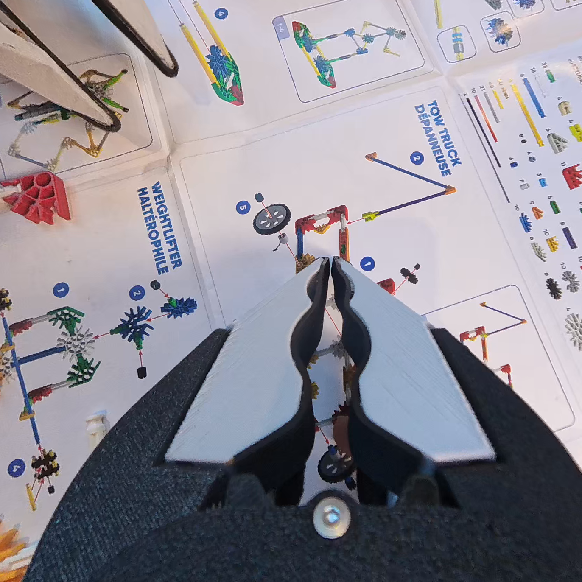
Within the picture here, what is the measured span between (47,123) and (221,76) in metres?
0.09

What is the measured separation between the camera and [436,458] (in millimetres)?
60

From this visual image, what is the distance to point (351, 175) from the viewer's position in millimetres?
165

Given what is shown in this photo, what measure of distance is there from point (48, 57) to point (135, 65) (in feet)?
0.21

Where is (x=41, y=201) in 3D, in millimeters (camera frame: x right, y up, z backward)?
(-110, 40, -172)

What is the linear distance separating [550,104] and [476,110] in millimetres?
39

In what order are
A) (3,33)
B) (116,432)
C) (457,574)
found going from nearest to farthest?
(457,574) → (116,432) → (3,33)

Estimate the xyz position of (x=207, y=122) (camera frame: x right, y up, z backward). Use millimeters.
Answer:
(-39, 83, -178)

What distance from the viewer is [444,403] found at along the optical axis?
0.07m

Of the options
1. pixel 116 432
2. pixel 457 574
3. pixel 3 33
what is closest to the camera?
pixel 457 574

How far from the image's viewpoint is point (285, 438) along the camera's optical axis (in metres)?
0.07

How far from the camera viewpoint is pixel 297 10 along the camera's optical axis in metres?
0.18

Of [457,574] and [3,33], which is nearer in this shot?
[457,574]

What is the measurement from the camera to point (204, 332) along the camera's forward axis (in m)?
0.16

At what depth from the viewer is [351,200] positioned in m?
0.16

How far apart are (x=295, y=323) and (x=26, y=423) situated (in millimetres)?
134

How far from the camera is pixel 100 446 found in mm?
70

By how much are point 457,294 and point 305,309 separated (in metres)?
0.09

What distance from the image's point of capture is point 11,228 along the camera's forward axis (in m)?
0.18

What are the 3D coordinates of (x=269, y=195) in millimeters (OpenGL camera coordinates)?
(-8, 46, -167)

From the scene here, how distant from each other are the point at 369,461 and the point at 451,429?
0.76 inches

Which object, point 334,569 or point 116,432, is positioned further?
point 116,432
